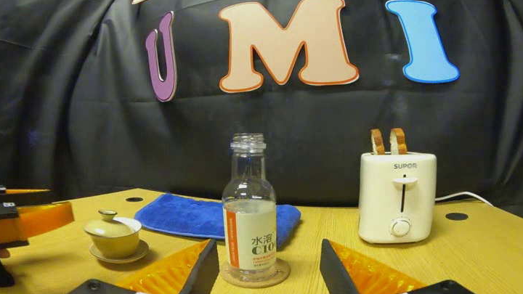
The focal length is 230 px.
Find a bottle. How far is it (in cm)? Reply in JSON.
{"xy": [250, 231], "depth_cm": 21.6}
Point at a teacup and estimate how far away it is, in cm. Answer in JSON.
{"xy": [111, 231], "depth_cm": 21.7}
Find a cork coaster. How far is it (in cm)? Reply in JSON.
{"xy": [282, 269], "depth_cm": 25.3}
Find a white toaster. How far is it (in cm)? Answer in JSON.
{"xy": [399, 175], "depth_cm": 27.6}
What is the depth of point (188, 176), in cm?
65.4
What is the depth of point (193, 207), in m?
0.443
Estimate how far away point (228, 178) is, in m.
0.608
